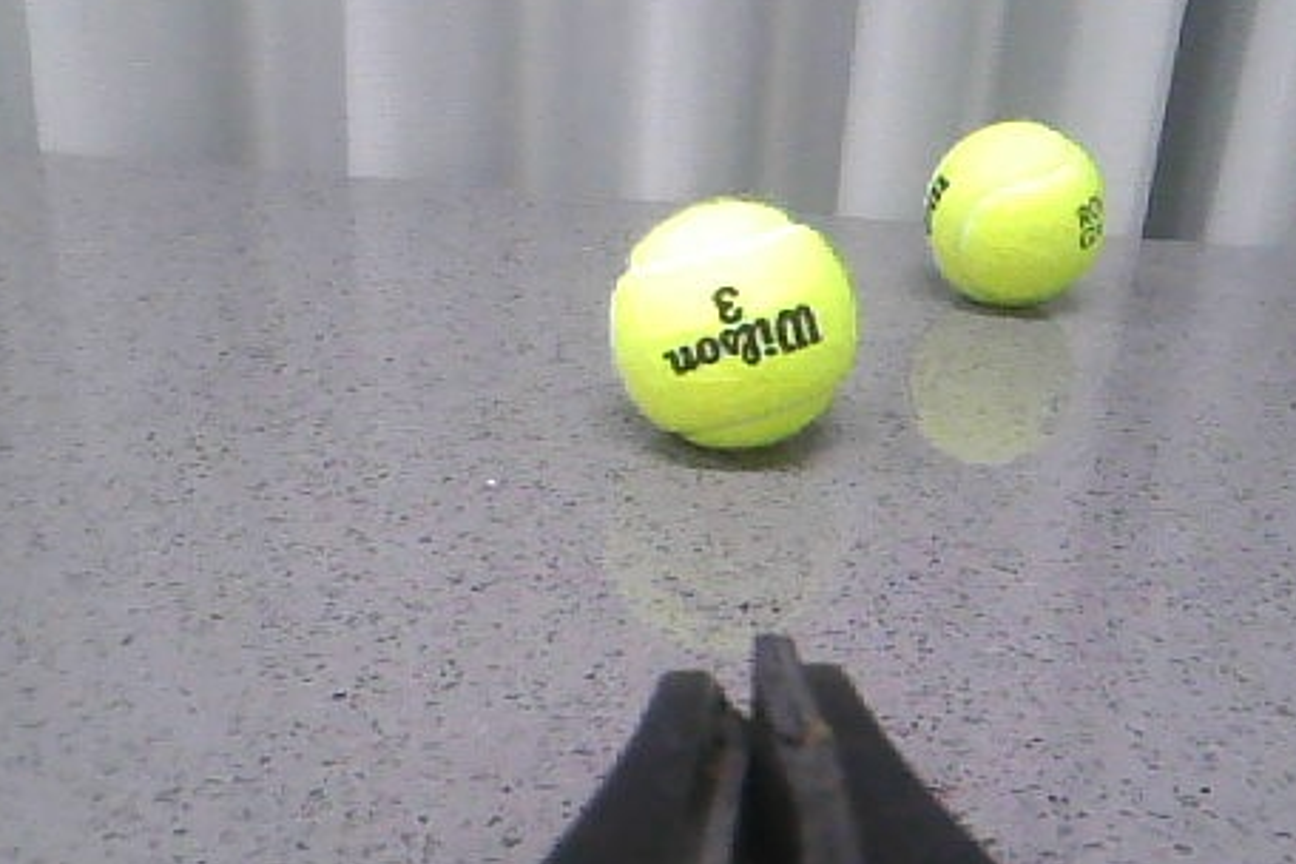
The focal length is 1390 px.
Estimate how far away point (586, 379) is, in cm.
43.9
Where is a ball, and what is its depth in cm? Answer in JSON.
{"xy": [731, 305], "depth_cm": 36.2}
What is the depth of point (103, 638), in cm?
28.7
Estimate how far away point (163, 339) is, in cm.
44.9
